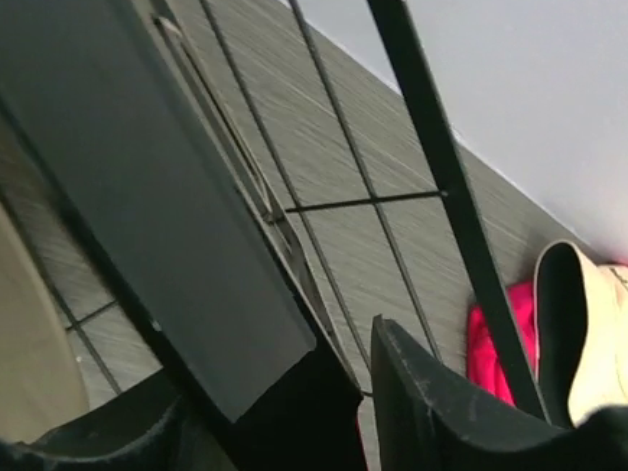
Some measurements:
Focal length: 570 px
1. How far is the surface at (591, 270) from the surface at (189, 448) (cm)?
roughly 44.6 centimetres
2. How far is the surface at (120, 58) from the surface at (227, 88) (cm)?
roughly 24.3 centimetres
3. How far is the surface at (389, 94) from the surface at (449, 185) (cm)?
roughly 20.2 centimetres
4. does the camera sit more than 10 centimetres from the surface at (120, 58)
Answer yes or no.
no
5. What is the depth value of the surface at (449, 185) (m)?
roughly 0.202 metres
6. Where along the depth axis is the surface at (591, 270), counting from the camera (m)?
roughly 0.452 metres
